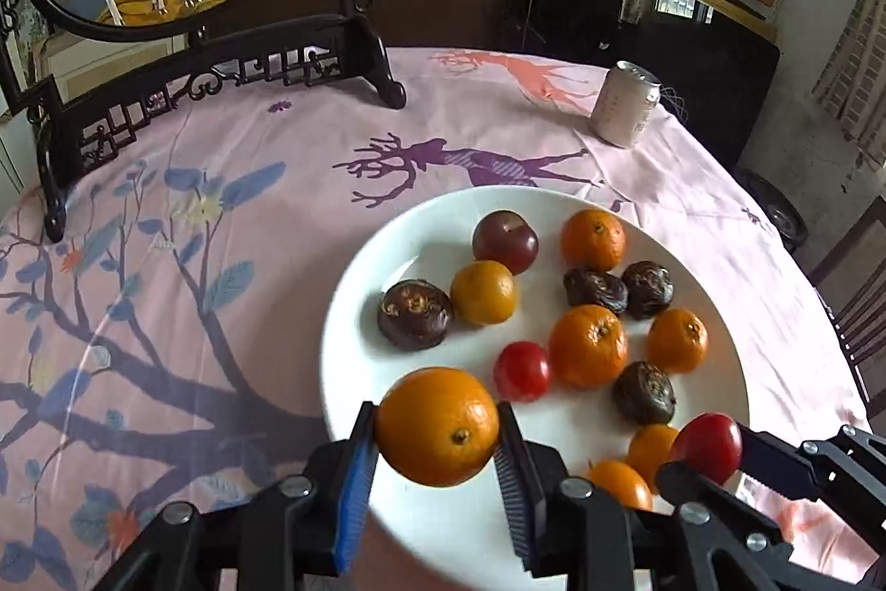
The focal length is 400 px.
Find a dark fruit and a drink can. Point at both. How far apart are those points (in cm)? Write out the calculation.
Dark fruit: pixel (413, 317), depth: about 20.6 cm
Drink can: pixel (628, 98), depth: about 34.9 cm
Offset in the image plane: about 31.4 cm
Depth offset = 34.9 - 20.6 = 14.3 cm
Total distance = sqrt(offset in the image plane^2 + depth offset^2) = sqrt(31.4^2 + 14.3^2) = 34.5 cm
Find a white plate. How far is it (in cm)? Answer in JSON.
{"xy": [453, 530], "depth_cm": 16.0}
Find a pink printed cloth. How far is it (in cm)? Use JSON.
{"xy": [130, 367], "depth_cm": 19.6}
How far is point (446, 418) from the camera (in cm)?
9.9
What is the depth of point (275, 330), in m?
0.22
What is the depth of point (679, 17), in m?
1.49
